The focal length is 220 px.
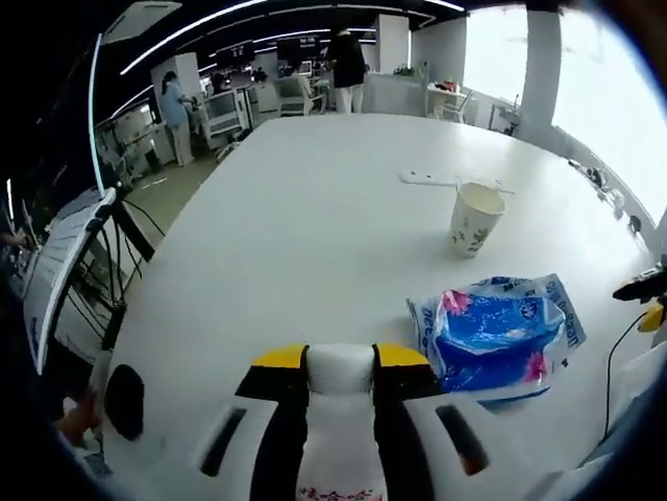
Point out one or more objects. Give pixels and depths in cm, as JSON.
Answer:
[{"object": "paper cup", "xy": [474, 217], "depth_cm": 21.6}, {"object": "small plastic bottle", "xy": [339, 428], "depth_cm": 14.2}, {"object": "blue tissue pack", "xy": [498, 335], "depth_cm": 15.3}, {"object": "white table", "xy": [314, 209], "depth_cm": 34.5}, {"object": "flat white strip", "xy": [444, 179], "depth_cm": 40.9}]

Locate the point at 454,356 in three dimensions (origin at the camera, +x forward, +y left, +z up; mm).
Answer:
(145, -92, -87)

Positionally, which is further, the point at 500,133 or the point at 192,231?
the point at 500,133

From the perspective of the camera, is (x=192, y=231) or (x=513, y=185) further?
(x=513, y=185)

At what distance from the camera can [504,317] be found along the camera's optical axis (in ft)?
0.552

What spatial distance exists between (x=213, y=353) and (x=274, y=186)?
0.315 m

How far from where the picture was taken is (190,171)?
238.7 cm

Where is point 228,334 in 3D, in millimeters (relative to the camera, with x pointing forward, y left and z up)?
(204, 122, -94)

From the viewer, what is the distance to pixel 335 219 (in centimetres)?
32.5

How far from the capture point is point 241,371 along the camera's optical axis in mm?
177

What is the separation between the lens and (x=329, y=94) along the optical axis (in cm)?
237.1

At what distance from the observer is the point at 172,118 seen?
200.5cm

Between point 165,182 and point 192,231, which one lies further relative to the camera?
point 165,182

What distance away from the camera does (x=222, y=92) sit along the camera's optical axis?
1.824 m

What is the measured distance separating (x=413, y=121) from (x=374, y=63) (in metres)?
5.015

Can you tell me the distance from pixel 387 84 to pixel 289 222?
1424 millimetres

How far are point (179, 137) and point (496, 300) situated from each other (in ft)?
12.063

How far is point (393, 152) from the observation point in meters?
0.496
